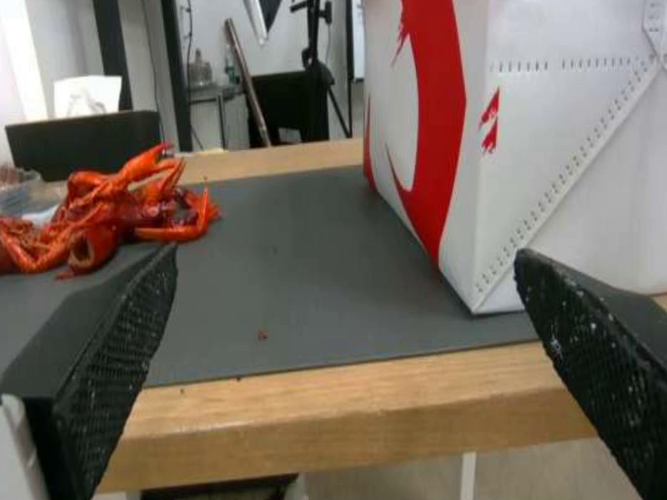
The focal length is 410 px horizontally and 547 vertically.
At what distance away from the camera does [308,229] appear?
36.5cm

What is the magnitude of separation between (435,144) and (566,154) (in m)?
0.067

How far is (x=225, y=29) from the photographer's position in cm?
251.0

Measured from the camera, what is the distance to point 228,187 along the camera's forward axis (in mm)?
518

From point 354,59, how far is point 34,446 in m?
2.564

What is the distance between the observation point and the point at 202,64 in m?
1.803

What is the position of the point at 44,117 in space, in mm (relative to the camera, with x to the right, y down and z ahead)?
(-556, -192, 741)

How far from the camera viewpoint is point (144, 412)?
0.181 meters

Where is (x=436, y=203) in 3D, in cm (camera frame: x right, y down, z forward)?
(6.2, -2.1, 25.0)

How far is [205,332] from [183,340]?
0.013 metres

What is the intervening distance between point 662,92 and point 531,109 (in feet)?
0.234

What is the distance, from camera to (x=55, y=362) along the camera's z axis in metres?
0.072

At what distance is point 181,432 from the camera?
17.1 centimetres

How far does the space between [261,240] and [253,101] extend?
7.577 ft

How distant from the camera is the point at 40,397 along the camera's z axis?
0.216 ft

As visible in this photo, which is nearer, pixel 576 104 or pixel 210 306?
pixel 576 104

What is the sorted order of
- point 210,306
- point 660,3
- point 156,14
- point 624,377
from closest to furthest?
1. point 624,377
2. point 660,3
3. point 210,306
4. point 156,14

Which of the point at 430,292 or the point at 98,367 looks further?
the point at 430,292

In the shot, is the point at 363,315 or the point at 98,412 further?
the point at 363,315

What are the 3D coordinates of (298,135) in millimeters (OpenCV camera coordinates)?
(-216, -536, 2508)

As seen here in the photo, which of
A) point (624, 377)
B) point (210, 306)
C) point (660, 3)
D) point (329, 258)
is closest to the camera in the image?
point (624, 377)

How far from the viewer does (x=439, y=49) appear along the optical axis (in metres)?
0.225

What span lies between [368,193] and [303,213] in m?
0.083
